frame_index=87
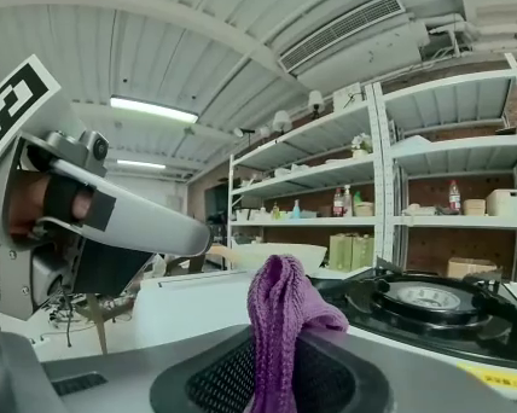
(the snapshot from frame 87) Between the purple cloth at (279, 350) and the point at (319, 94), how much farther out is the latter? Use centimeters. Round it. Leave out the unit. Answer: 155
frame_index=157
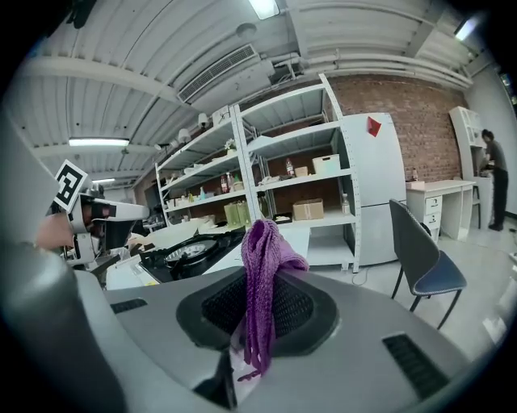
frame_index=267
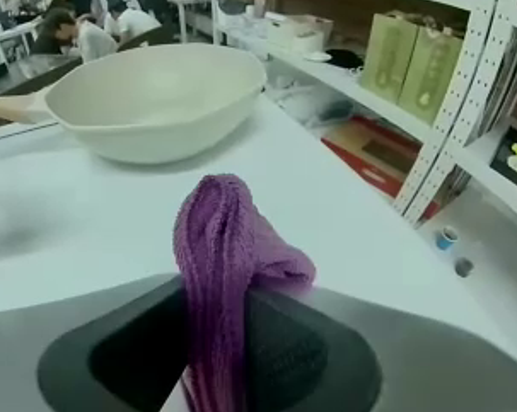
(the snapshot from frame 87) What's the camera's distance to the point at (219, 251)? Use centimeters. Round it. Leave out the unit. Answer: 43
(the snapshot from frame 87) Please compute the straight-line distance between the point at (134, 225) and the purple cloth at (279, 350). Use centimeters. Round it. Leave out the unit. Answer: 10
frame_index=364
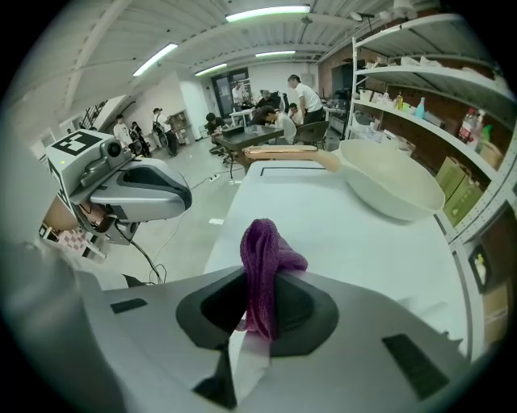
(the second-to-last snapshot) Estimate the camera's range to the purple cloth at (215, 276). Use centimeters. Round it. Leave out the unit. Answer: 10
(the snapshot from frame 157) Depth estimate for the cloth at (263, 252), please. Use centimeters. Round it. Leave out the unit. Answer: 10
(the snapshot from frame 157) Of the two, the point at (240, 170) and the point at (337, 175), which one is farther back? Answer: point at (240, 170)
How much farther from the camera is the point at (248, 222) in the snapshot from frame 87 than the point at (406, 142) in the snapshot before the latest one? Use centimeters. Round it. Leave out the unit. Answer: 85
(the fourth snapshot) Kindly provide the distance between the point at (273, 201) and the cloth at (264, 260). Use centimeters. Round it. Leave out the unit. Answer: 21
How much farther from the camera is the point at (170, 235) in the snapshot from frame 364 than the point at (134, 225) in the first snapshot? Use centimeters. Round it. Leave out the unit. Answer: 114
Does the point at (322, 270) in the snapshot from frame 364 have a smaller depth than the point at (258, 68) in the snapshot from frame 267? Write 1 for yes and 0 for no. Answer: 1
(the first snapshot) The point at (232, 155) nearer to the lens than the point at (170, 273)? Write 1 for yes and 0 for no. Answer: 0
